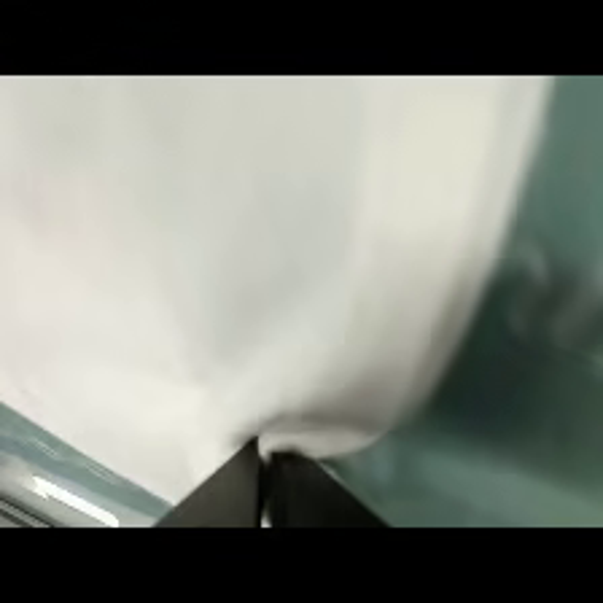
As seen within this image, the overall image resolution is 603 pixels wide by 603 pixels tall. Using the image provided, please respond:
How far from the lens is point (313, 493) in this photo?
0.486 feet

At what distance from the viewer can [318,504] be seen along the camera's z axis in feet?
0.465

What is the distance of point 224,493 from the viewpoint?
0.484 ft

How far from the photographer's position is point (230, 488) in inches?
5.94

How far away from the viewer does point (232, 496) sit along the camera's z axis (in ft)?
0.480
